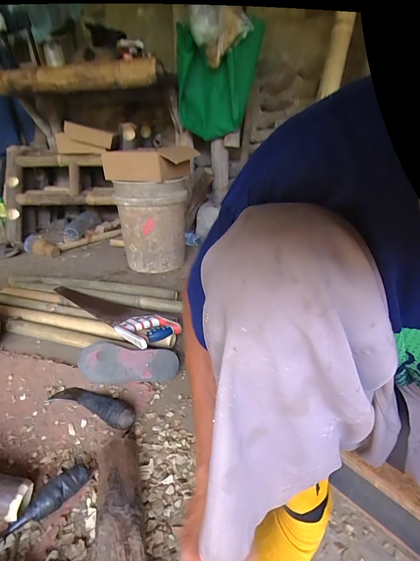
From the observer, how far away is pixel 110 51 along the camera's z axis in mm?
1217

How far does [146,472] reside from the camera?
51.6 cm

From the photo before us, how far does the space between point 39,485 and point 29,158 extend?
5.363 ft

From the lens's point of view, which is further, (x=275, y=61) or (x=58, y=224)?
(x=58, y=224)

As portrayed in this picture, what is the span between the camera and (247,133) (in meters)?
1.365

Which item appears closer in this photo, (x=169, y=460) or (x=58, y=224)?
(x=169, y=460)

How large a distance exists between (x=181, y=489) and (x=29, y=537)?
0.222 m

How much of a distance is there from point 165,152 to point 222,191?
33.2 centimetres

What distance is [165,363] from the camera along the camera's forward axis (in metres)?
0.715

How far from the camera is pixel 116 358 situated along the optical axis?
28.13 inches

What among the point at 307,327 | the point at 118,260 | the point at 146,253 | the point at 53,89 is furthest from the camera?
the point at 53,89

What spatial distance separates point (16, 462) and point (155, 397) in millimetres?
263

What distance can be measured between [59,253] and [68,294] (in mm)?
512

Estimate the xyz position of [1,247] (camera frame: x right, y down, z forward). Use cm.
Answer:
(-101.8, -16.0, 148.1)

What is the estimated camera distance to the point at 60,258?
4.609 ft

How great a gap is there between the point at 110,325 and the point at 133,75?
32.99 inches

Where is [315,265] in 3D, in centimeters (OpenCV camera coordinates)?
(5.4, -0.8, 15.5)

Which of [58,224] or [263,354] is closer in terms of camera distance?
[263,354]

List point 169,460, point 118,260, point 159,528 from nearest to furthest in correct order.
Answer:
1. point 159,528
2. point 169,460
3. point 118,260

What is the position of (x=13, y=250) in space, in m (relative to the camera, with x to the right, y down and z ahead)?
(-0.966, -0.148, 1.487)

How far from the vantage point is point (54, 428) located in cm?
58.6

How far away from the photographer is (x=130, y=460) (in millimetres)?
476

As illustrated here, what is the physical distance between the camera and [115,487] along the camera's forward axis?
43.8cm
